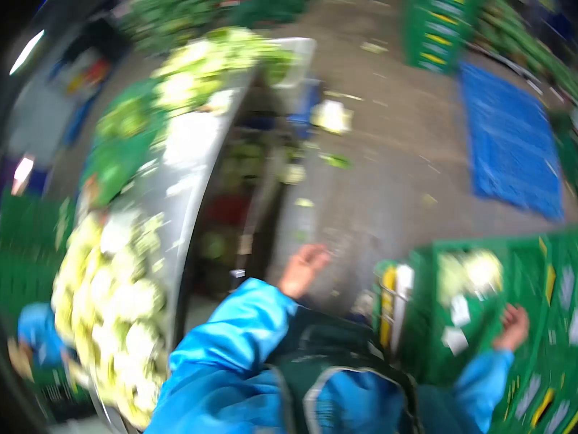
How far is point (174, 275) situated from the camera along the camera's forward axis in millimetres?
591

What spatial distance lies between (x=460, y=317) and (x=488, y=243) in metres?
0.864

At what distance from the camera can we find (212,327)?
12.61 inches

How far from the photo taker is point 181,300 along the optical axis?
0.609 meters

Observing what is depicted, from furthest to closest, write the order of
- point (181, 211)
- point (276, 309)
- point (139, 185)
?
point (139, 185) > point (181, 211) > point (276, 309)

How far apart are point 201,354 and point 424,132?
1492mm

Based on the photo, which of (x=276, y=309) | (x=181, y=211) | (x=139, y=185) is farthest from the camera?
(x=139, y=185)

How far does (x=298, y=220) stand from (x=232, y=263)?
21.79 inches

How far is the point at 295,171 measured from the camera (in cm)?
138.3

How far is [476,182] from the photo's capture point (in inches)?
37.37

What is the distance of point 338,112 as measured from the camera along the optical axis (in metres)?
1.381

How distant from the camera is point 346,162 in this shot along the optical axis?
4.343 feet

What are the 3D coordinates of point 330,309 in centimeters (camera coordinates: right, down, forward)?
(22.1, 51.2, 113.4)

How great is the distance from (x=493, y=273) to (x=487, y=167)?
937 millimetres

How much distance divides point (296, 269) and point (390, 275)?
1.233ft

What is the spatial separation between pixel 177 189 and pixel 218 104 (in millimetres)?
336

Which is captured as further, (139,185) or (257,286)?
(139,185)

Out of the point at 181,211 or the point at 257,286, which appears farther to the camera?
the point at 181,211

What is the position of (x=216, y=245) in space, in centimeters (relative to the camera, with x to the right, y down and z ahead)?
(-31.7, 12.5, 92.9)

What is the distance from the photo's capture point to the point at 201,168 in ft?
2.025

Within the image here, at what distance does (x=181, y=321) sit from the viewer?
59.9 centimetres

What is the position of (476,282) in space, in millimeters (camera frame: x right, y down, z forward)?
(498, 181, 416)
